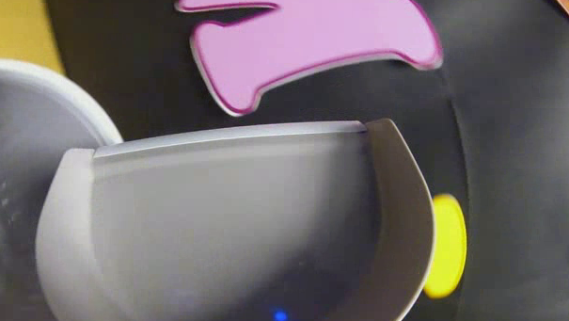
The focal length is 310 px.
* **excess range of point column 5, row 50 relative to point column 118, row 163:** 165mm
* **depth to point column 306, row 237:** 151mm
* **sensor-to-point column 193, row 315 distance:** 125mm
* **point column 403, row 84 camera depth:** 327mm
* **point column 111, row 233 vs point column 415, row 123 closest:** point column 111, row 233
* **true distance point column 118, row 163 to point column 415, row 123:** 313mm
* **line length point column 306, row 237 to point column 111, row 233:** 108mm
